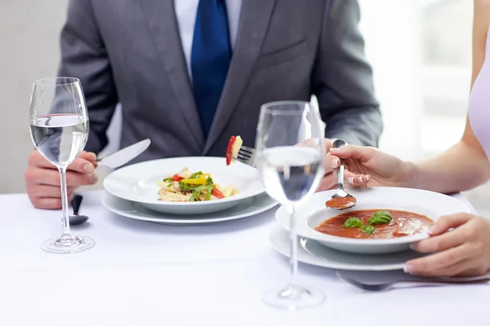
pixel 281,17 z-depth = 1.79 m
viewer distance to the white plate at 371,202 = 1.24 m
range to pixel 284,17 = 1.79 m
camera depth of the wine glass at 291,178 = 0.99 m
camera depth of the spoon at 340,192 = 1.26 m
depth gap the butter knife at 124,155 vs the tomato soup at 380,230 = 0.25 m
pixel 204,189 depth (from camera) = 1.32 m
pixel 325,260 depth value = 1.11 m
